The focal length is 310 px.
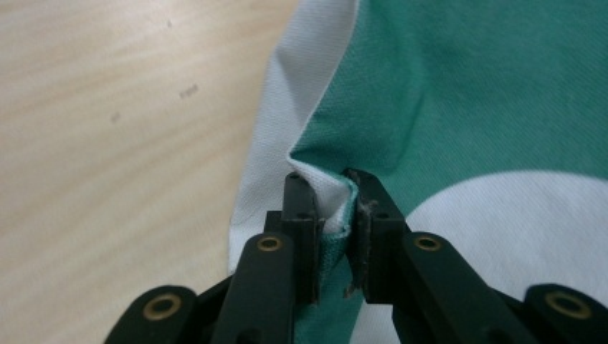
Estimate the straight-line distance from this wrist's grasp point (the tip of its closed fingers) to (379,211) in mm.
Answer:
36

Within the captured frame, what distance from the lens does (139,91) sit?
0.159 meters

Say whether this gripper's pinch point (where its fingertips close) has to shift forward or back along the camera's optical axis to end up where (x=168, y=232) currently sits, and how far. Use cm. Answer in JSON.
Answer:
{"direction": "forward", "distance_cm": 2.7}

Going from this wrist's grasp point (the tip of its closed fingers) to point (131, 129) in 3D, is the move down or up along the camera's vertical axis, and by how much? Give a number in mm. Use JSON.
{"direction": "up", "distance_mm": 29}

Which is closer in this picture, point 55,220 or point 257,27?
point 55,220

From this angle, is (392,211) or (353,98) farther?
(353,98)

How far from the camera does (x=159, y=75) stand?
16.2 centimetres

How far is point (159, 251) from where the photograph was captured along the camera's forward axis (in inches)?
5.42

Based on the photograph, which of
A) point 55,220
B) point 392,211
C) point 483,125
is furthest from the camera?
point 483,125

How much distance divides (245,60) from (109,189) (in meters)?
0.094

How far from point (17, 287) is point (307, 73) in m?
0.157

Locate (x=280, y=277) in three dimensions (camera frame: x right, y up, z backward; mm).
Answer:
(-5, -21, -61)

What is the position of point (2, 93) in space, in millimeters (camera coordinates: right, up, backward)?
(-150, 39, -154)

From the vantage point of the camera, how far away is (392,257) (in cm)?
7.5

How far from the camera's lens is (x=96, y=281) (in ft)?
0.431

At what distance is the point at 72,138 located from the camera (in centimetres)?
15.0

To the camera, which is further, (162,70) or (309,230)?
(162,70)

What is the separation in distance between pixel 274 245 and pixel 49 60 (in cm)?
17.0

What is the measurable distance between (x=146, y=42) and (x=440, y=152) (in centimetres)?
16.7

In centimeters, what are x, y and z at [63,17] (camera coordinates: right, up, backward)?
(-12.9, 8.3, -16.6)

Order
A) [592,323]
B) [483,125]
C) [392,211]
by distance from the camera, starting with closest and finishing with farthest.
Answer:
[592,323]
[392,211]
[483,125]

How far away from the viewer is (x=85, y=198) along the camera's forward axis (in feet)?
0.466

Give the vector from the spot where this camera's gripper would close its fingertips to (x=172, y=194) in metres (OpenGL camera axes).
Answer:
(-0.071, -0.003, -0.033)

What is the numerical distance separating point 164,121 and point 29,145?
2.47 inches

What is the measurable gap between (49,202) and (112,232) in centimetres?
3.3

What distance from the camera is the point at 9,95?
0.154m

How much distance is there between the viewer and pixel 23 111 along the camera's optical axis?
0.499 feet
